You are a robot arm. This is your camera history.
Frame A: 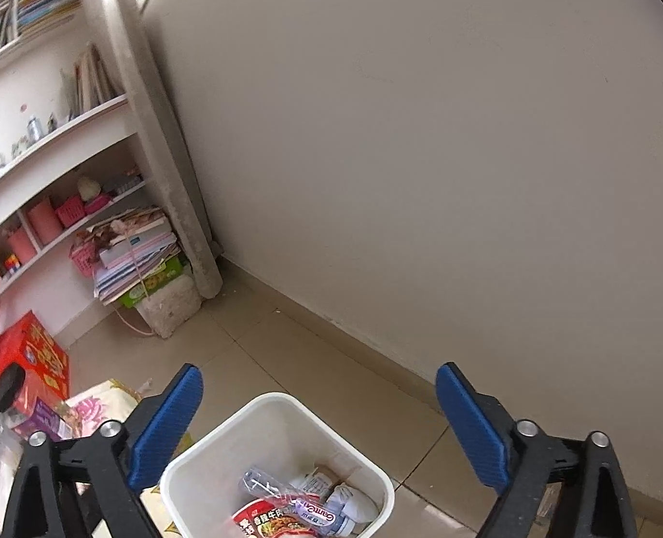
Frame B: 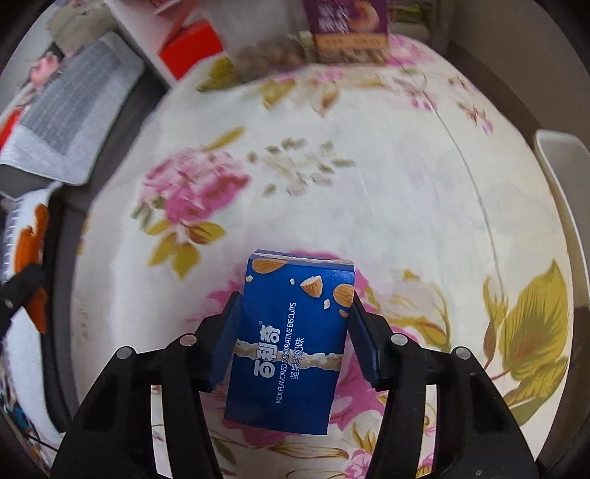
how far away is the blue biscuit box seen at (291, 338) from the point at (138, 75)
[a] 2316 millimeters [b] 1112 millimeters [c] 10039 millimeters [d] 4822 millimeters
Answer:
b
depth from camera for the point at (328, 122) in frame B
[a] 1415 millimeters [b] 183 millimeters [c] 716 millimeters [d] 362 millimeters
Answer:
b
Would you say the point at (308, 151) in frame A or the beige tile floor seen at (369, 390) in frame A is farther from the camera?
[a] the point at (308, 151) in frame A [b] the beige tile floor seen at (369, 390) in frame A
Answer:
b
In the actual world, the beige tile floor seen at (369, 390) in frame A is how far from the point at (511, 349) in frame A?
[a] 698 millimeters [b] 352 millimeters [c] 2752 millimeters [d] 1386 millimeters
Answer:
b
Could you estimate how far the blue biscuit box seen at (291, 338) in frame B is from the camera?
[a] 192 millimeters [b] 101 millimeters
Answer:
b
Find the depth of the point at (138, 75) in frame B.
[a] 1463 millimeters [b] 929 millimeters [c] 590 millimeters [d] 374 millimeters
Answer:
c
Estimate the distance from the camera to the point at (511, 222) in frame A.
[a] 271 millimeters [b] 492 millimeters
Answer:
a
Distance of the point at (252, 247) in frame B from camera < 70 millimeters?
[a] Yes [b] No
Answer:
b
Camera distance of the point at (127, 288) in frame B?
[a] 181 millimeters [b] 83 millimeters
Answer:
a
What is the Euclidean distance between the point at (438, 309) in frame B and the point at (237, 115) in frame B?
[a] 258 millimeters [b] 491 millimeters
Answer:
a
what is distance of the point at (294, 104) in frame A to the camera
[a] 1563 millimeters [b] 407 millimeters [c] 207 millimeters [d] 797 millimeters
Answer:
b
